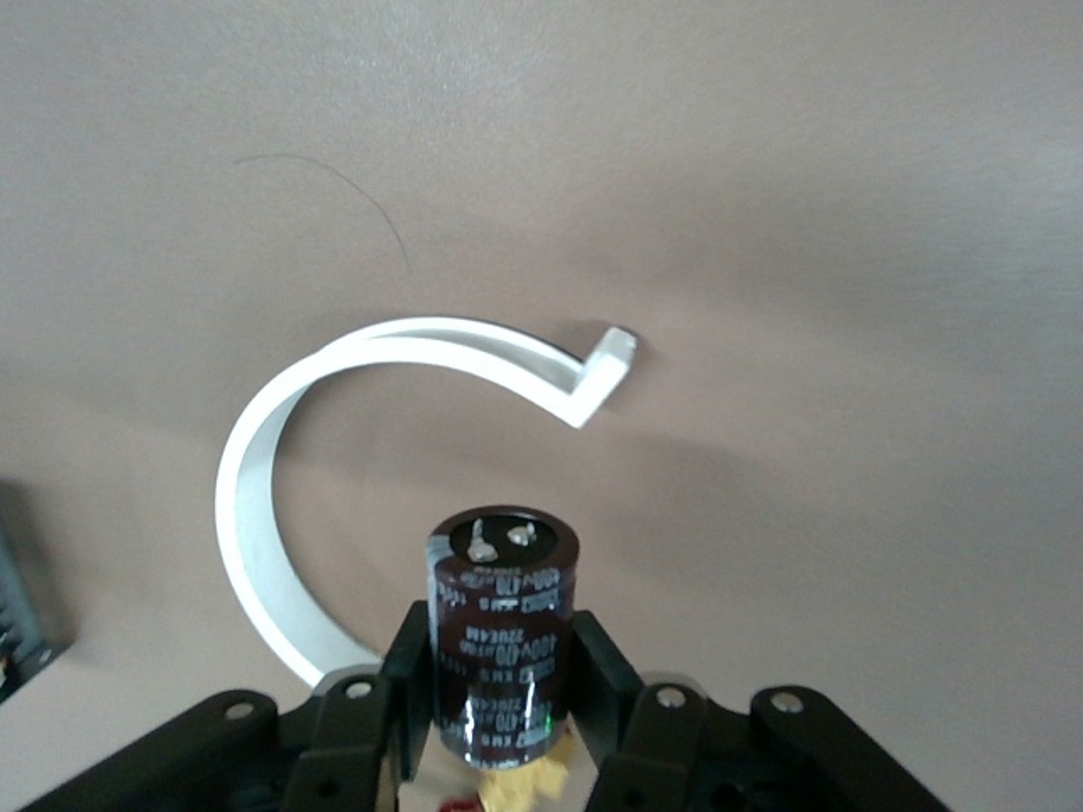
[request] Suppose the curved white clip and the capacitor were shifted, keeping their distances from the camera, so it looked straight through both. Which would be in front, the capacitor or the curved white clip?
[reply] the capacitor
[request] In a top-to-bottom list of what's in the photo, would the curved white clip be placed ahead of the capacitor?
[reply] yes
